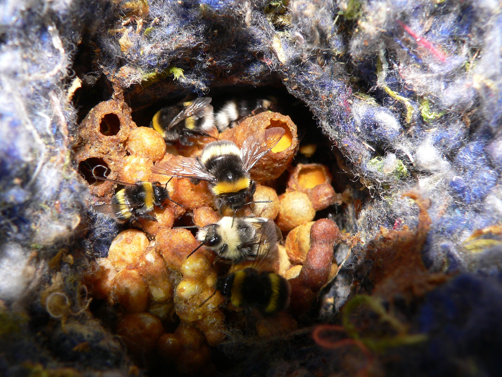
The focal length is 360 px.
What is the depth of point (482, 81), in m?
0.062
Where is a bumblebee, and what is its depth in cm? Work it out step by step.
Position in the image: (225, 167)
Endpoints: (153, 172), (282, 136)
Size in pixels = sqrt((282 - 153)**2 + (172 - 136)**2) = 134 px
Actual size ~ 3.3 cm
Depth = focal length * actual size / size in pixels = 360 * 3.3 / 134 = 8.9 cm
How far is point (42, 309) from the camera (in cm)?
6.1
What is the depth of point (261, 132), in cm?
8.7
